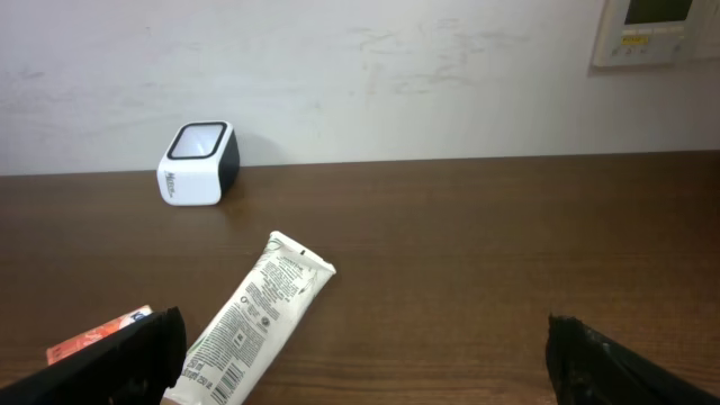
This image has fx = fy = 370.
Relative to the jaws, the side-to-side position of the barcode is 85 mm to the left.
The sideways and vertical offset from the gripper's axis to the tube is 84 mm to the left and 129 mm down.
The tube lies ahead of the gripper tips, along the gripper axis, by 121 mm.
The range from the camera to the barcode is 239 mm.
